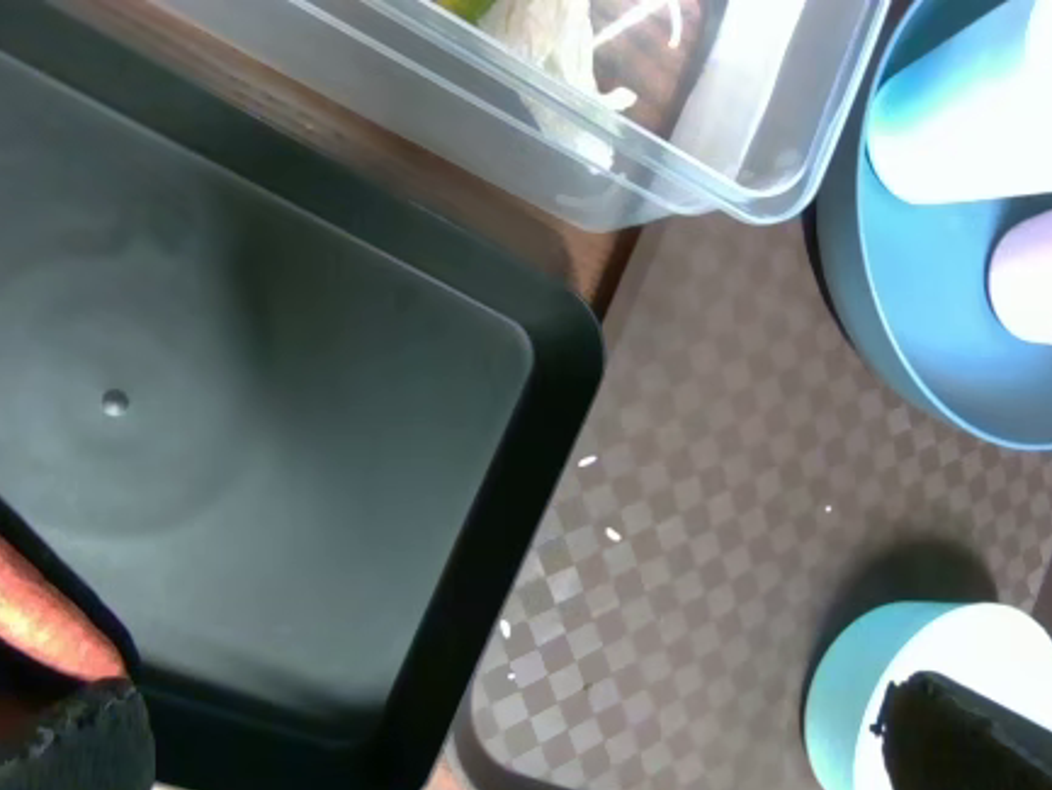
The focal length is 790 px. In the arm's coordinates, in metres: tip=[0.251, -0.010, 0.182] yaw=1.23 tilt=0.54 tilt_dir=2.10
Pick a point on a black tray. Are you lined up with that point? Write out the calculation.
Black tray: at (239, 385)
Where the gripper would land: (309, 506)
Offset right in the picture ≈ -0.022 m
Offset up in the picture ≈ 0.042 m
Picture right, in the arm's axes = (cos(yaw), sin(yaw)) = (cos(1.23), sin(1.23)) = (0.334, 0.942)
Picture up, in the arm's axes = (-sin(yaw), cos(yaw)) = (-0.942, 0.334)
Move = offset right × picture right + offset up × picture up = -0.022 × (0.334, 0.942) + 0.042 × (-0.942, 0.334) = (-0.047, -0.007) m
Target = tip + move = (0.251, -0.010) + (-0.047, -0.007) = (0.204, -0.017) m
Length of the move = √((-0.047)² + (-0.007)²) = 0.048 m
Lined up (within 0.02 m)? 0.048 ≥ 0.02, so no
